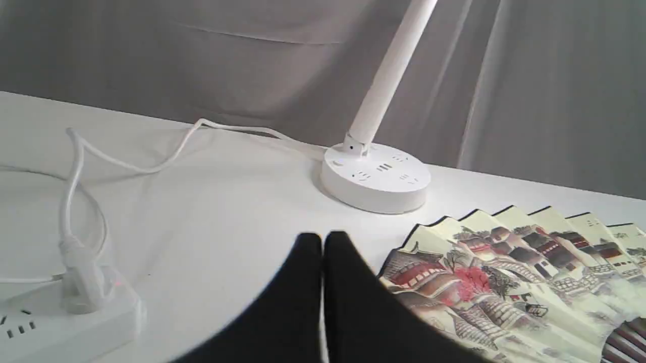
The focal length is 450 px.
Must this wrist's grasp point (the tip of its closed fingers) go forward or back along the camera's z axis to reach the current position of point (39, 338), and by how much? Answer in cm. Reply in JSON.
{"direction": "forward", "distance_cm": 17.6}

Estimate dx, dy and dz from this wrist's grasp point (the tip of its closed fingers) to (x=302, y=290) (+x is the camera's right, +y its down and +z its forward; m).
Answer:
(-0.005, -0.004, -0.037)

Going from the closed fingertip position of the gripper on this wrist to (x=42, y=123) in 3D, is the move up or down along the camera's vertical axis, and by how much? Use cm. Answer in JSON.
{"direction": "up", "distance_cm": 7.4}

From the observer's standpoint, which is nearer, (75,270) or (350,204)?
(75,270)

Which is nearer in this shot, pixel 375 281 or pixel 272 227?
pixel 375 281

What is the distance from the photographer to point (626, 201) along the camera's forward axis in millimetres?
698

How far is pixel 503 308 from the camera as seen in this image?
1.411ft

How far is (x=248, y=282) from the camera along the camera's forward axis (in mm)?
421

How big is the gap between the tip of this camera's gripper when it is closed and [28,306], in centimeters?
29.0

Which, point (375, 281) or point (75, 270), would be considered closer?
point (375, 281)

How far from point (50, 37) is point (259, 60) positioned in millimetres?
624

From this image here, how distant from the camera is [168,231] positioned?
1.548 ft

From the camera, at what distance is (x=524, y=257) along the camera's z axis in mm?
518

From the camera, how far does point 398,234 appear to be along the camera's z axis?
529mm

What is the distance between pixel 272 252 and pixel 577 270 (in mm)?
339

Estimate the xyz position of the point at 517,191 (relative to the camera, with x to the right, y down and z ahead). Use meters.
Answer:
(0.297, 0.055, 0.680)

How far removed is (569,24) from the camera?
126.8 centimetres

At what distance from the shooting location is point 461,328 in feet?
1.306

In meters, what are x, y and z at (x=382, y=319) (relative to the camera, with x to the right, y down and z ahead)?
(0.011, 0.027, 0.074)

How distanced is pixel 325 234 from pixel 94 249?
0.232 meters

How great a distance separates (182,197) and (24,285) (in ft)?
0.608

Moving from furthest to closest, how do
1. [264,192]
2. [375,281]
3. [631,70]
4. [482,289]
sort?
1. [631,70]
2. [264,192]
3. [482,289]
4. [375,281]

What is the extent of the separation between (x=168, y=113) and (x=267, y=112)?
0.320m

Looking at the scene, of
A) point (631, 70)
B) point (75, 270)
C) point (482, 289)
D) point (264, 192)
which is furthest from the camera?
point (631, 70)

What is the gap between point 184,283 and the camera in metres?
0.409

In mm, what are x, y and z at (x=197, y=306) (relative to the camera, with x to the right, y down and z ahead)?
(-102, 128, 386)

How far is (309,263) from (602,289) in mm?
511
